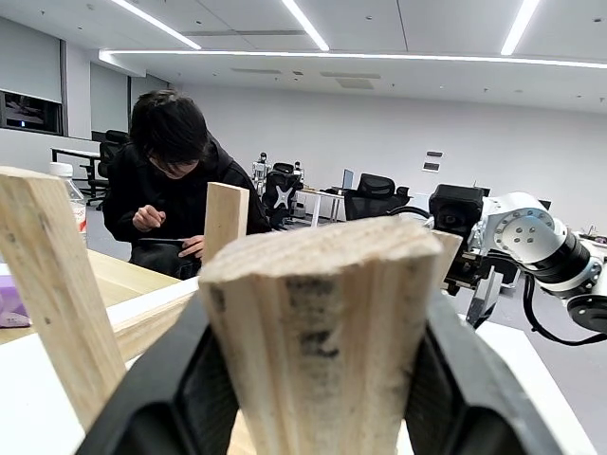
**Question:** For the log: distance between the surface at (431, 386) and the surface at (396, 317)? Use a full sentence.
**Answer:** The distance from the surface at (431, 386) to the surface at (396, 317) is 16 mm.

**Question:** How far is the surface at (377, 226) from where the picture was taken? Use a full sentence.
**Answer:** The distance from the camera to the surface at (377, 226) is 65 mm.

**Question:** distance from camera to the surface at (71, 297)? Use a full sentence.
**Answer:** The camera sees the surface at (71, 297) at a depth of 127 mm.

**Question:** Which is closer to where the photo was taken from, the surface at (396, 317) or the surface at (581, 254)? Use a full sentence.
**Answer:** Between the surface at (396, 317) and the surface at (581, 254), the lens is nearest to the surface at (396, 317).

**Question:** quick check: the surface at (431, 386) or the surface at (96, 335) closer to cam? Use a full sentence.
**Answer:** Comparing the surface at (431, 386) and the surface at (96, 335), the smaller distance from the camera belongs to the surface at (431, 386).

**Question:** How far from the camera would you say the surface at (107, 392) is? Use a full sentence.
**Answer:** Measured from the camera, the surface at (107, 392) is 152 mm away.

